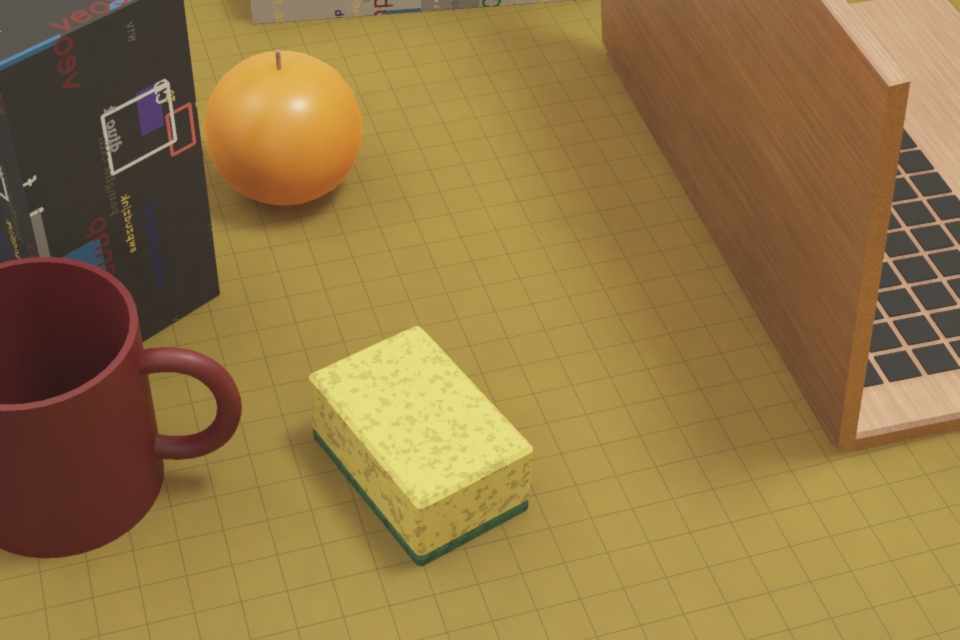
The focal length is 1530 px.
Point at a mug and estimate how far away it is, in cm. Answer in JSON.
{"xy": [96, 429], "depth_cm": 57.8}
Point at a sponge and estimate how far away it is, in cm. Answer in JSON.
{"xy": [420, 444], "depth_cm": 61.2}
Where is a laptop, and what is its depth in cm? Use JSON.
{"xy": [820, 184], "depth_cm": 60.5}
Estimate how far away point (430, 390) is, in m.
0.633
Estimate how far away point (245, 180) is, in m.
0.741
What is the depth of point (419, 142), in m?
0.816
